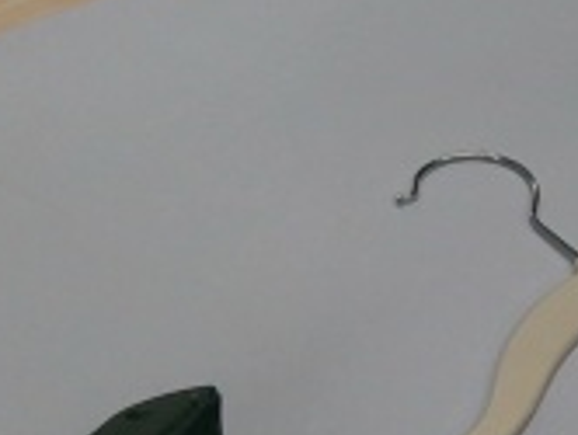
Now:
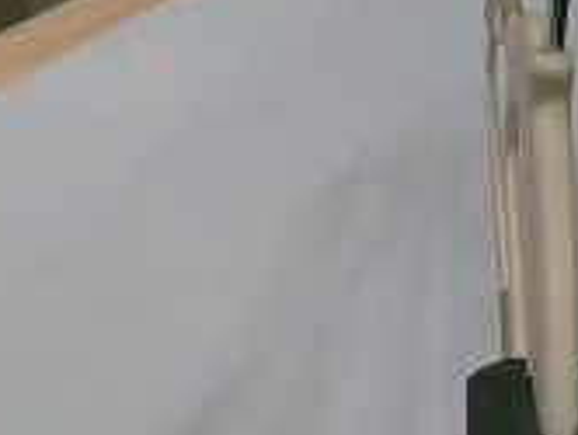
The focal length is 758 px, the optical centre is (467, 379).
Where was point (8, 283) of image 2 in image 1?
[195, 135]
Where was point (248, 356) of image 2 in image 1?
[442, 230]
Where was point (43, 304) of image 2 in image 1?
[230, 157]
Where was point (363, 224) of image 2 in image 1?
[560, 124]
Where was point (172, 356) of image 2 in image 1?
[362, 221]
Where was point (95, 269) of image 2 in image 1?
[283, 133]
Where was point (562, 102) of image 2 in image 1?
moved
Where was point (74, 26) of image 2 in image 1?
out of view
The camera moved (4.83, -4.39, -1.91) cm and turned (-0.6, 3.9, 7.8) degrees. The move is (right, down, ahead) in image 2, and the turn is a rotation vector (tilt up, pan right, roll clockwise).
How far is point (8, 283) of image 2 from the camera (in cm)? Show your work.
Same point in image 1: (195, 135)
Lens distortion: small
With the camera's turn undone = (195, 135) rotated by (0.6, -3.9, -7.8) degrees = (102, 163)
Disparity in y = 163 − 283 = -120 px
Pixels from centre = 163 − 379 = -216 px
Depth = (focal length × move down − pixels from centre × move ahead) / disparity = (758 × (-4.39) − (-216) × (-1.91)) / (-120) = (-3327.62 − 412.56) / (-120) = -3740.18 / (-120) = 31.2 cm
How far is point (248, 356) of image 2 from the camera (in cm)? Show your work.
Same point in image 1: (442, 230)
Lens distortion: small
With the camera's turn undone = (442, 230) rotated by (0.6, -3.9, -7.8) degrees = (369, 229)
Disparity in y = 229 − 356 = -127 px
Pixels from centre = 229 − 379 = -150 px
Depth = (focal length × move down − pixels from centre × move ahead) / disparity = (758 × (-4.39) − (-150) × (-1.91)) / (-127) = (-3327.62 − 286.5) / (-127) = -3614.12 / (-127) = 28.5 cm
